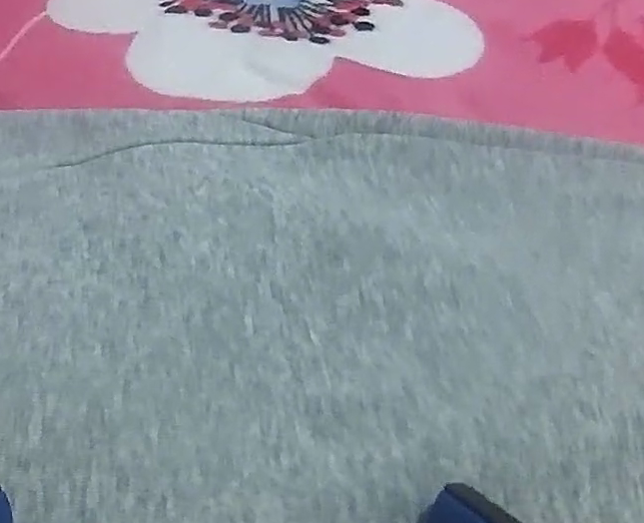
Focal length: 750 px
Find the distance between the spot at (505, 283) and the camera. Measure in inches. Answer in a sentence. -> The camera sees the spot at (505, 283) at a depth of 8.4 in.
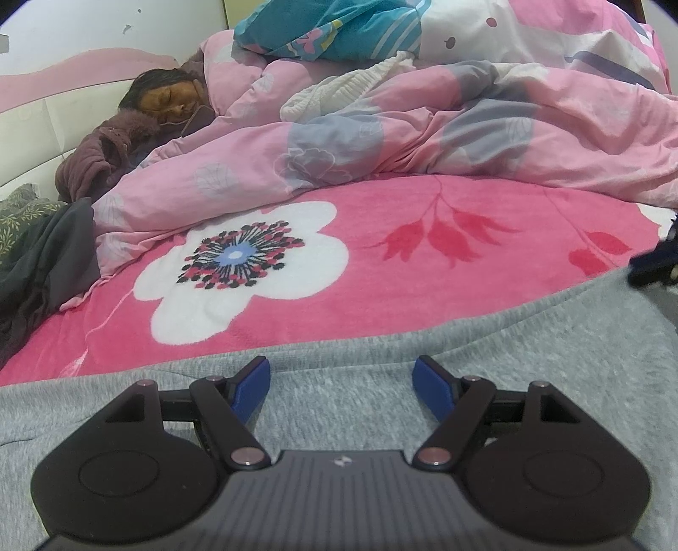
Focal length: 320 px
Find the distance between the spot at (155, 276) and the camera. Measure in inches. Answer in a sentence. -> The camera sees the spot at (155, 276) at a depth of 12.0 in.
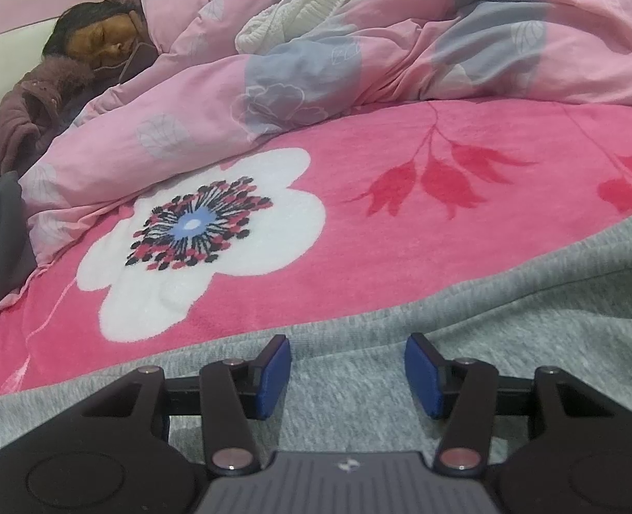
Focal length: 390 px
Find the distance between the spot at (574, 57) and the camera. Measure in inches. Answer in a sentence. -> The camera sees the spot at (574, 57) at a depth of 12.5 in.
